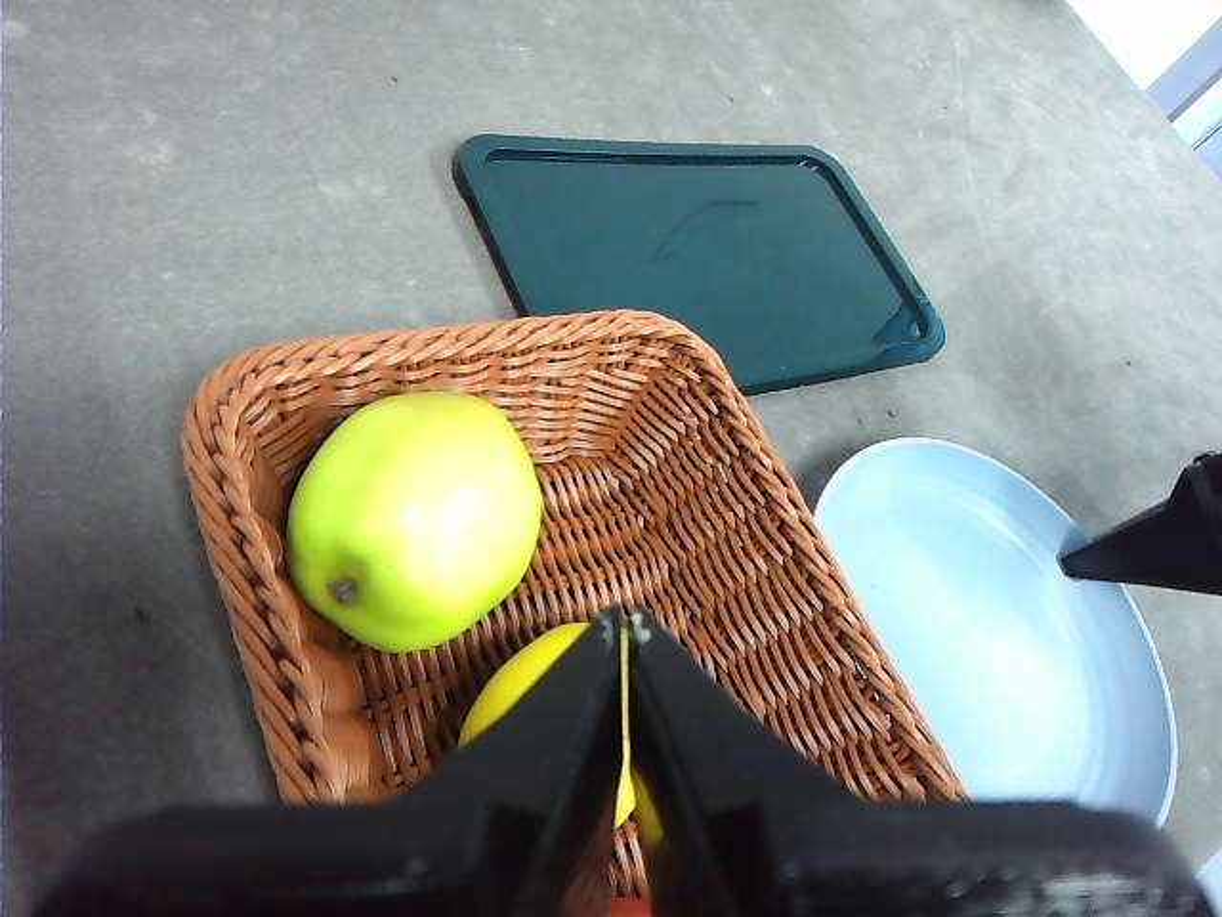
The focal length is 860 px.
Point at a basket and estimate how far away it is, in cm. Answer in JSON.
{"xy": [669, 365], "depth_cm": 34.6}
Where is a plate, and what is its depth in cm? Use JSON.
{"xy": [955, 633], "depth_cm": 41.3}
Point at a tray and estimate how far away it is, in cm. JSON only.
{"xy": [697, 251], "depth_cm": 47.2}
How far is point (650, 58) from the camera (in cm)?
55.7
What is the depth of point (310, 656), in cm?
22.5
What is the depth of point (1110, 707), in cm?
42.4
